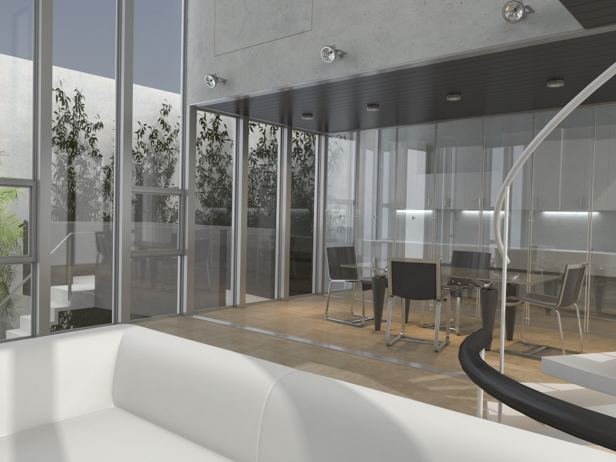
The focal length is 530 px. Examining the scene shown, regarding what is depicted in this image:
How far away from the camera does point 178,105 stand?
22.1ft

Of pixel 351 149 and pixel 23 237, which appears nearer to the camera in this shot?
pixel 23 237

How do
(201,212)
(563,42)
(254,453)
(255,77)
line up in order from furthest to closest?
1. (201,212)
2. (255,77)
3. (563,42)
4. (254,453)

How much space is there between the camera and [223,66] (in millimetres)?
6322

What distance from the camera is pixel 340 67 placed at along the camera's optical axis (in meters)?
5.20

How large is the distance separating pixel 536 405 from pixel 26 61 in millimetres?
5531

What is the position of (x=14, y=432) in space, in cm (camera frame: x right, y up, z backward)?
(-125, -86, -227)

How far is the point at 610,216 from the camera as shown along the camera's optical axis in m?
6.16

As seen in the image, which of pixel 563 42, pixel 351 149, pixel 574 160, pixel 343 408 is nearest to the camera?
pixel 343 408

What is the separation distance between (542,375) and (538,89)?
293cm

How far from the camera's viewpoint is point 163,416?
2333 mm

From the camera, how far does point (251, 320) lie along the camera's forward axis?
667 centimetres

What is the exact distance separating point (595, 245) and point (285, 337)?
3.79 m

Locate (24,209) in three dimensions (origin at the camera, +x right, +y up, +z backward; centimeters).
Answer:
(-286, 22, -539)

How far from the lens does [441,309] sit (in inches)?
295

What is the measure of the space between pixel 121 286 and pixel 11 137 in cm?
194

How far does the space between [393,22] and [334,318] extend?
3695 mm

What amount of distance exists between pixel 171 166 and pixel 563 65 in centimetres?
449

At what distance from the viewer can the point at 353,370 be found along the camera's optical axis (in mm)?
4575

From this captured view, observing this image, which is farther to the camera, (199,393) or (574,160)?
(574,160)

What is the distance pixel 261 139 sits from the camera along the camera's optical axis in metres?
7.89

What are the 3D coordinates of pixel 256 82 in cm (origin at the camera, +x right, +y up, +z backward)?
(-58, 166, -596)

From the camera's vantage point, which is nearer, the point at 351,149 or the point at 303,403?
the point at 303,403
